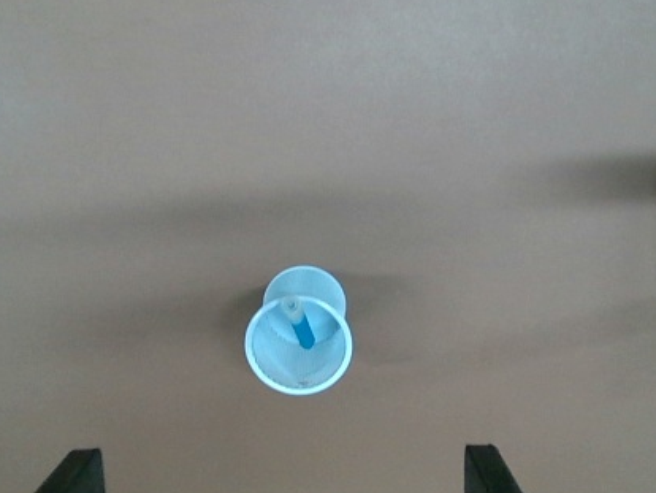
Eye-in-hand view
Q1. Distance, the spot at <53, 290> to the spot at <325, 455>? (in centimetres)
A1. 32.8 cm.

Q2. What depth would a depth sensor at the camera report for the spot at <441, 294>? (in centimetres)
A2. 60.2 cm.

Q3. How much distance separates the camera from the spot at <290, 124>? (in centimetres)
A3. 56.8 cm.

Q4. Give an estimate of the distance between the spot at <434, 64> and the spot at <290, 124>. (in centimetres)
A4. 14.2 cm.

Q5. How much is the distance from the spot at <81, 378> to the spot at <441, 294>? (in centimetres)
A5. 38.0 cm.

